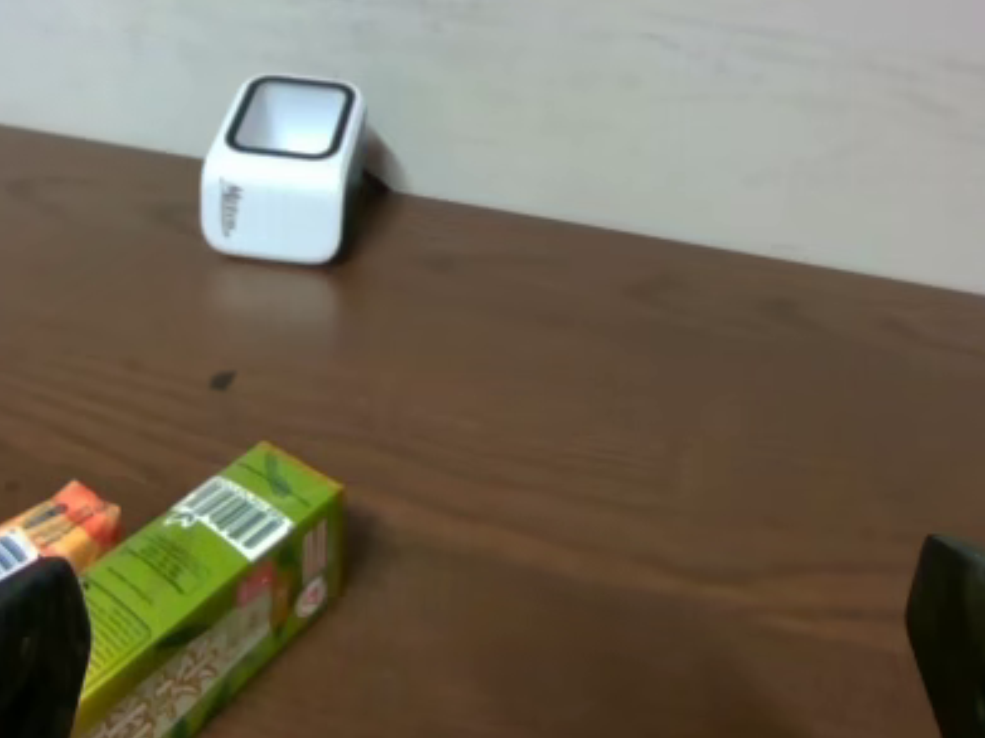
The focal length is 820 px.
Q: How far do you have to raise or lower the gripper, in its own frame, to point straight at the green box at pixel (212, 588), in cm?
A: Down: 9.0 cm.
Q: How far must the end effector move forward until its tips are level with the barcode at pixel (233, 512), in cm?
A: 13.1 cm.
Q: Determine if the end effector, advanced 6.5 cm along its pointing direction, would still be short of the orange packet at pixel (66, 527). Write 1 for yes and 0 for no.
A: 1
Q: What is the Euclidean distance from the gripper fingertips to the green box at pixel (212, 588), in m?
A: 0.156 m.
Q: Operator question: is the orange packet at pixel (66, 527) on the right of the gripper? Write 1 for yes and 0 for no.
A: 0
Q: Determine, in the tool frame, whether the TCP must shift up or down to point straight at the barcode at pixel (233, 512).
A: Down.
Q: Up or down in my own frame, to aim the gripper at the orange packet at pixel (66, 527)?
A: Down.
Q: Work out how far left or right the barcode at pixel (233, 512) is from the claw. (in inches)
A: Left: 3.0 in.
